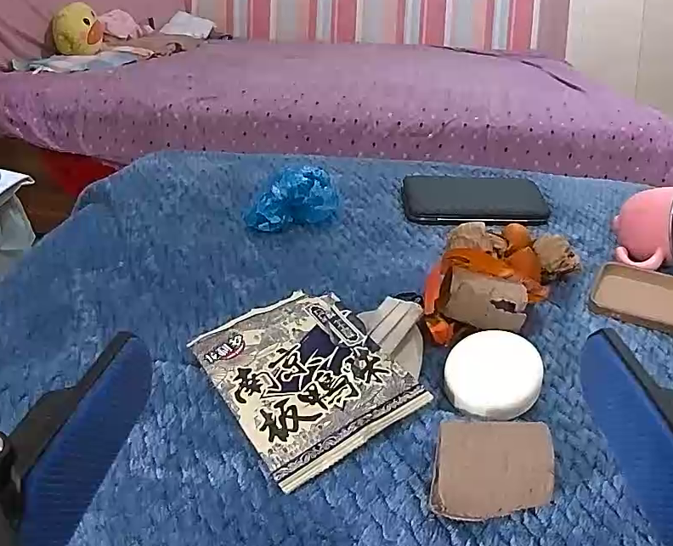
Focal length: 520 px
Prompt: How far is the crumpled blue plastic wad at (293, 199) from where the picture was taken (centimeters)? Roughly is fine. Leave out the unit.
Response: 48

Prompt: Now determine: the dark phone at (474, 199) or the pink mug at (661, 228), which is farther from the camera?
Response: dark phone

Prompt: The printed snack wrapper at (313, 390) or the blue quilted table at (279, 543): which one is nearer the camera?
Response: blue quilted table

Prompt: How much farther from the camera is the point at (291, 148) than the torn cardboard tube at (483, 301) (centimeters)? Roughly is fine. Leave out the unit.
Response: 86

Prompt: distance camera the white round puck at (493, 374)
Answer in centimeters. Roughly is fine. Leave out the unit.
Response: 30

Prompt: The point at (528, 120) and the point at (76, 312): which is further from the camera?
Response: point at (528, 120)

